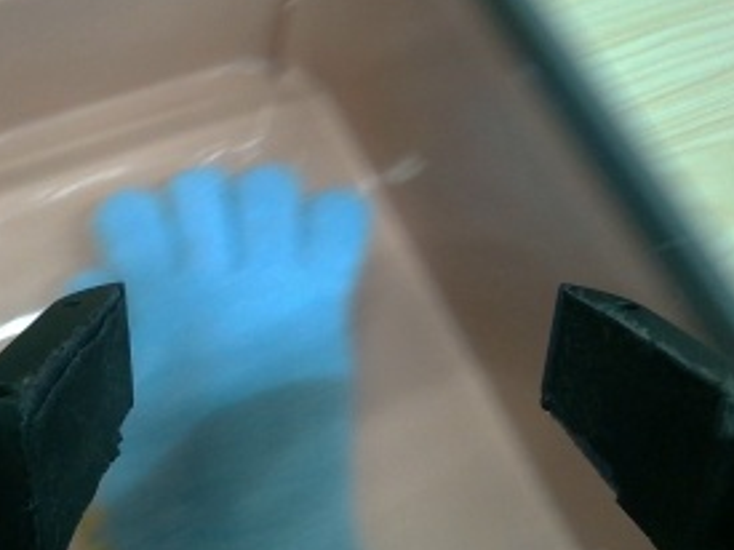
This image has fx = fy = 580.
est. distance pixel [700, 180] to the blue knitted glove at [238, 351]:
19 cm
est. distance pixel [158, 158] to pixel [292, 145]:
5 cm
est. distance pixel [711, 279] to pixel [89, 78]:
17 cm
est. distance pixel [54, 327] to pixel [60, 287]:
11 cm
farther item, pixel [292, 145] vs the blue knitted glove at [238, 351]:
pixel [292, 145]
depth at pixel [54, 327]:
7 cm
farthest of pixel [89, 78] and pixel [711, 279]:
pixel [89, 78]
